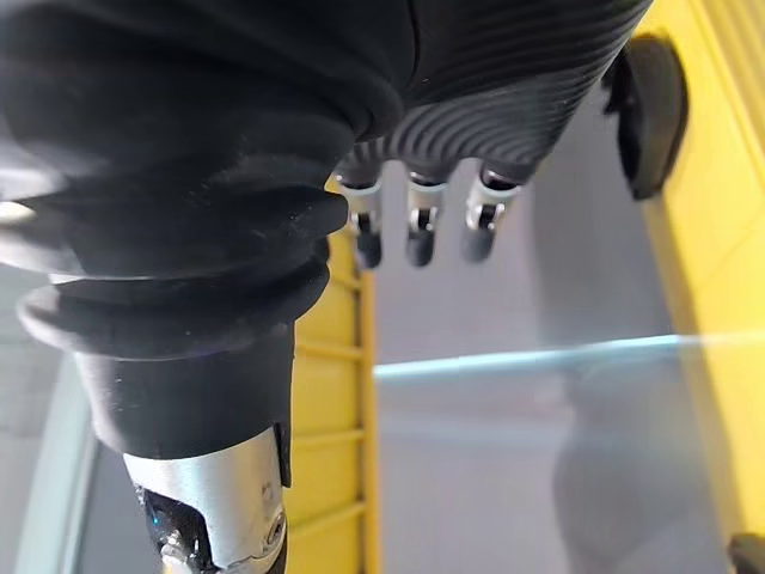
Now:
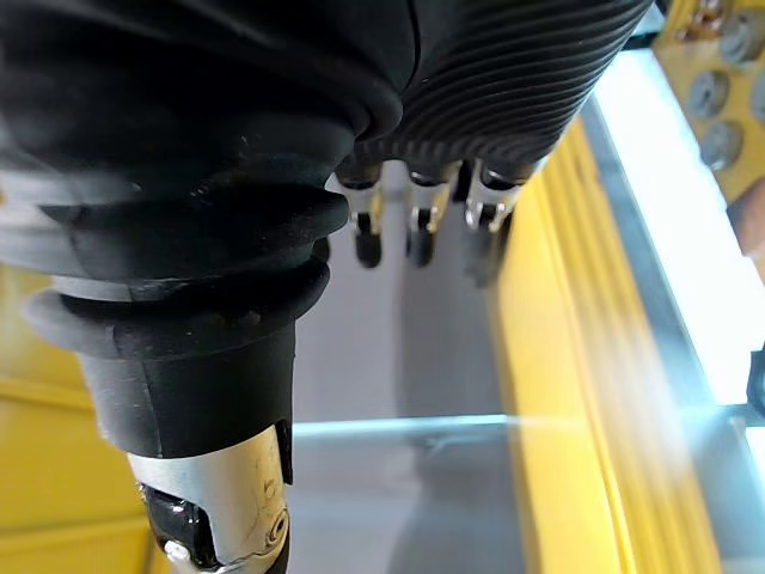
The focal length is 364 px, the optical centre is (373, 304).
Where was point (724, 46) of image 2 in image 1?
out of view
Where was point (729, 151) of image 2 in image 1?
out of view
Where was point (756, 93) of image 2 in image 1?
out of view
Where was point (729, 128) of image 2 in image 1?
out of view
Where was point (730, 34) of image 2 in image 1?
out of view
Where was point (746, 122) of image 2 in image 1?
out of view
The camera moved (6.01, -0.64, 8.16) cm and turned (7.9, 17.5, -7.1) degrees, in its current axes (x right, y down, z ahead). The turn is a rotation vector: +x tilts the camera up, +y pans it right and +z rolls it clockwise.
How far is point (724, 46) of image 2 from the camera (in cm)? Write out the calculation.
Match in image 1: out of view, so can't triangulate
Depth ≈ 67.8 cm
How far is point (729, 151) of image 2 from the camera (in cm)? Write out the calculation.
Match in image 1: out of view, so can't triangulate
Depth ≈ 70.6 cm
